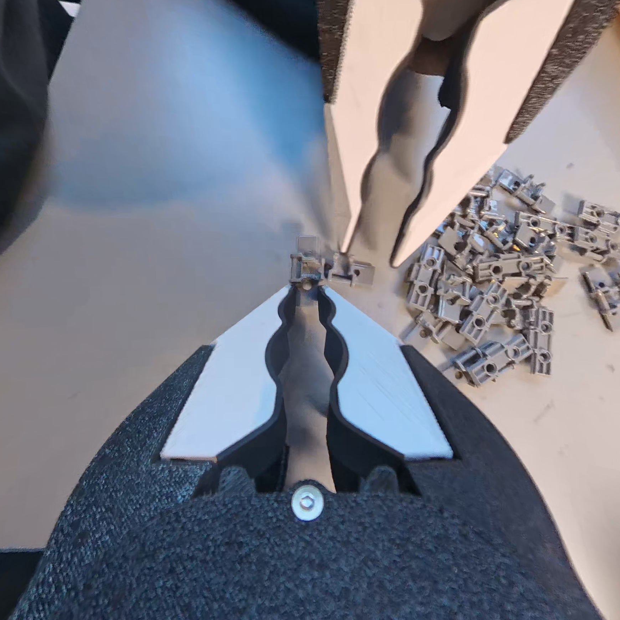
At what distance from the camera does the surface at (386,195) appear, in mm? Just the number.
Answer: 173
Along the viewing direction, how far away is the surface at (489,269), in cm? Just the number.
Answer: 16.0
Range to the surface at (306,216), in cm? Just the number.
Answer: 16.7
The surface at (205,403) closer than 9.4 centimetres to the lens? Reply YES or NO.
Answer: YES
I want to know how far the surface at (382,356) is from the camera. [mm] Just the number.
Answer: 90
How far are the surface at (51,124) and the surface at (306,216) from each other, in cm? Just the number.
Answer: 15.0
